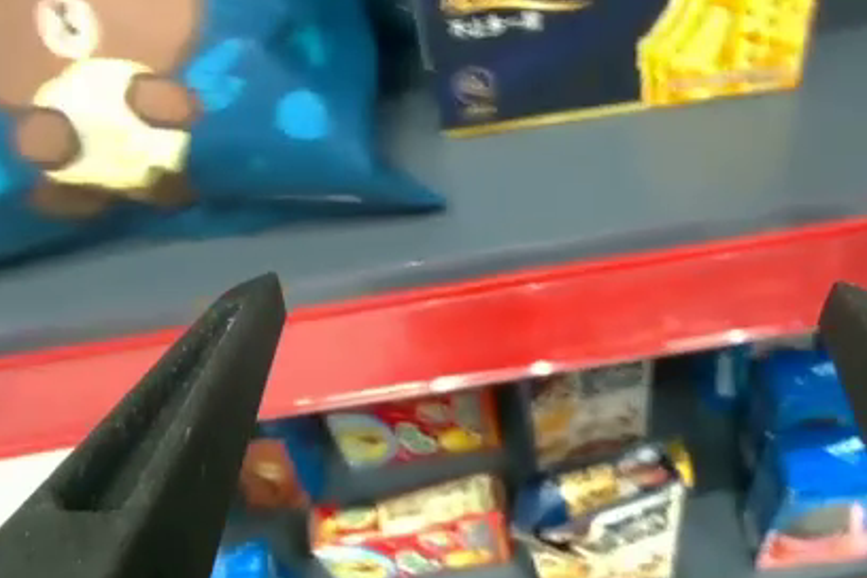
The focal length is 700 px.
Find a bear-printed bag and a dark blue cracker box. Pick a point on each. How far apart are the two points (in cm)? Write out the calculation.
Bear-printed bag: pixel (145, 88), depth ≈ 20.4 cm
Dark blue cracker box: pixel (570, 35), depth ≈ 26.2 cm
Gap in the image plane ≈ 13.7 cm
Depth gap = 26.2 − 20.4 = 5.8 cm
Total distance = √(gap in the image plane² + depth gap²) = √(13.7² + 5.8²) = 14.9 cm
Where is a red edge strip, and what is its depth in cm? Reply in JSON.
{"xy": [706, 294], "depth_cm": 24.1}
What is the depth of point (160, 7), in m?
0.200
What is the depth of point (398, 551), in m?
0.500
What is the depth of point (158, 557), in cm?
7.9
